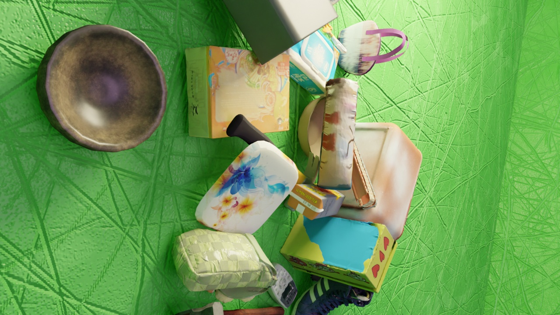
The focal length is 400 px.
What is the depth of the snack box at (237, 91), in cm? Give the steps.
Opposite edges: (186, 90), (289, 90)
Real size parallel to the image plane ≈ 18.2 cm
Apparent size = 289 - 186 = 103 px
Distance = focal length * real size / apparent size = 400 * 18.2 / 103 = 70.7 cm
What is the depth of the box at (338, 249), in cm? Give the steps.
Opposite edges: (289, 232), (390, 263)
Real size parallel to the image plane ≈ 22.7 cm
Apparent size = sqrt((390 - 289)^2 + (263 - 232)^2) = 106 px
Distance = focal length * real size / apparent size = 400 * 22.7 / 106 = 85.7 cm
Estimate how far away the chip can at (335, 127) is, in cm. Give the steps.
Opposite edges: (341, 78), (333, 189)
Real size parallel to the image plane ≈ 23.4 cm
Apparent size = sqrt((341 - 333)^2 + (189 - 78)^2) = 111 px
Distance = focal length * real size / apparent size = 400 * 23.4 / 111 = 84.3 cm
